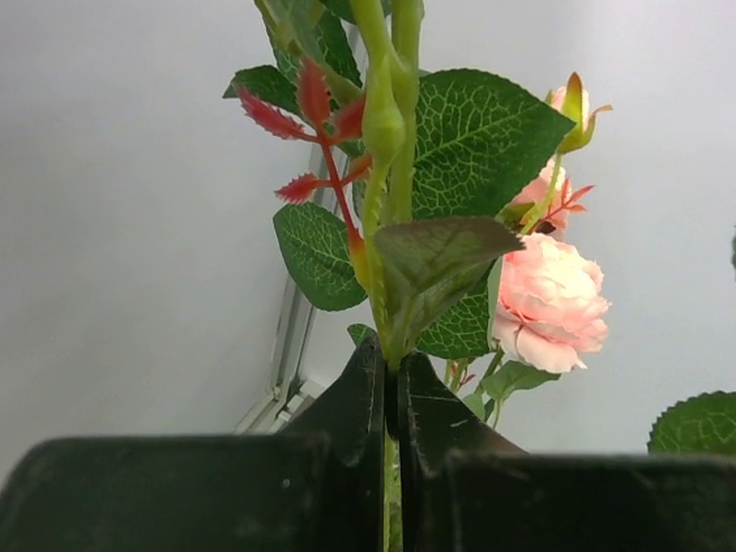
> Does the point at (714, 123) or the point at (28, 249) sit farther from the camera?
the point at (714, 123)
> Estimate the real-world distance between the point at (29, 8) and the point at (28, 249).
103 mm
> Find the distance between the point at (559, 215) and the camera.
248 mm
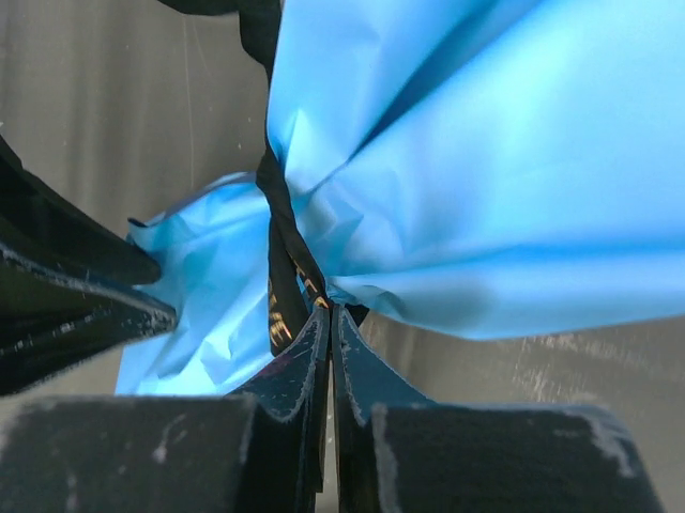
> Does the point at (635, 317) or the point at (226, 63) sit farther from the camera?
the point at (226, 63)
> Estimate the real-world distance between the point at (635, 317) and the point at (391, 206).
126 mm
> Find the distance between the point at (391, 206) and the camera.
184 mm
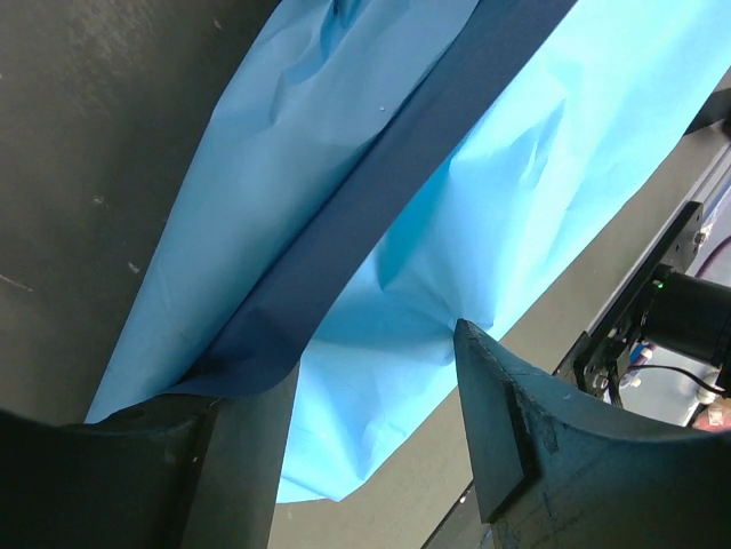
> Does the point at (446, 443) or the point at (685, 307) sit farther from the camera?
the point at (685, 307)
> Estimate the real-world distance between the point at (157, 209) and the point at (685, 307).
374 mm
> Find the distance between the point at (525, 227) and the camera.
133 mm
